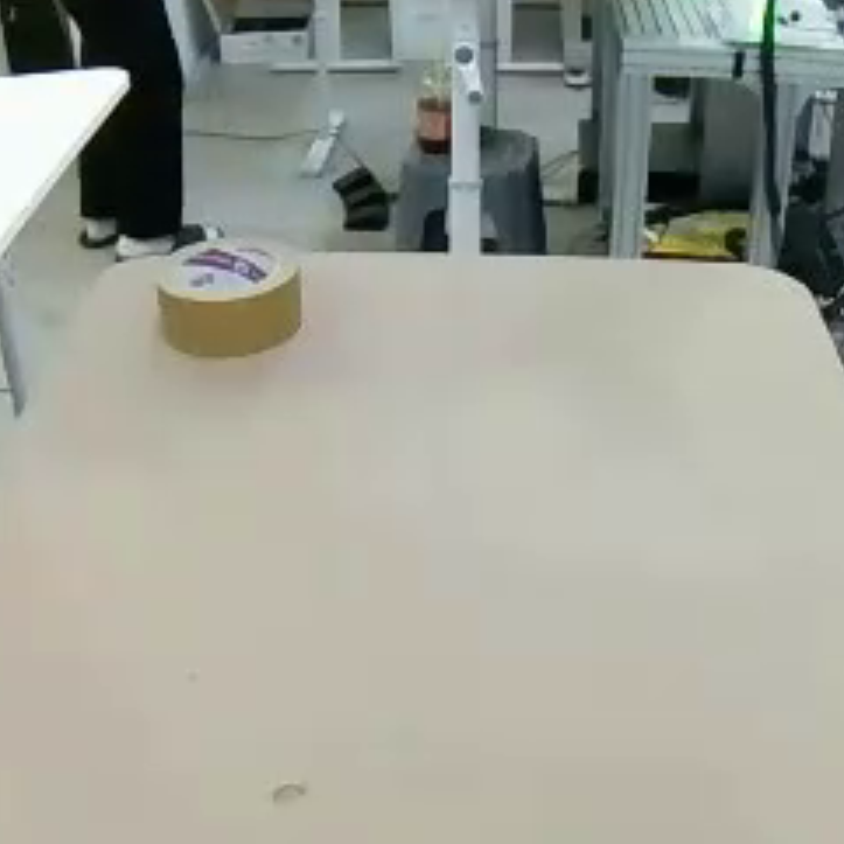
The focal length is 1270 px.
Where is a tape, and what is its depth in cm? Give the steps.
Pixel: (229, 295)
Edges: (159, 299), (299, 299)
Span in pixels = 299 - 159 = 140 px
Actual span ~ 10.4 cm
Distance = focal length * actual span / span in pixels = 1270 * 10.4 / 140 = 94.3 cm
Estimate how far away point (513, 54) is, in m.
4.16
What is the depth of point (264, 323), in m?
0.93
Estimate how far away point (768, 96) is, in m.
2.11
